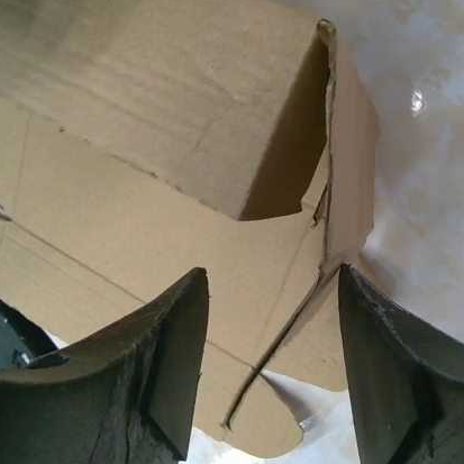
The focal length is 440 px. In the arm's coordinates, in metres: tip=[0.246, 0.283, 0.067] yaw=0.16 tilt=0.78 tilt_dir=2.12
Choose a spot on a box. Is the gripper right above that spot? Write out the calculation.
Box: pixel (152, 107)
Spot straight below the gripper: (315, 245)
Offset right in the picture ≈ -0.017 m
Offset up in the picture ≈ 0.053 m
Picture right, in the arm's axes = (cos(yaw), sin(yaw)) = (cos(0.16), sin(0.16)) = (0.987, 0.159)
Picture up, in the arm's axes = (-sin(yaw), cos(yaw)) = (-0.159, 0.987)
Move = offset right × picture right + offset up × picture up = -0.017 × (0.987, 0.159) + 0.053 × (-0.159, 0.987) = (-0.025, 0.050) m
Goal = tip + move = (0.246, 0.283) + (-0.025, 0.050) = (0.221, 0.333) m
Length of the move = √((-0.025)² + 0.050²) = 0.056 m
Lined up (within 0.02 m)? 0.056 ≥ 0.02, so no
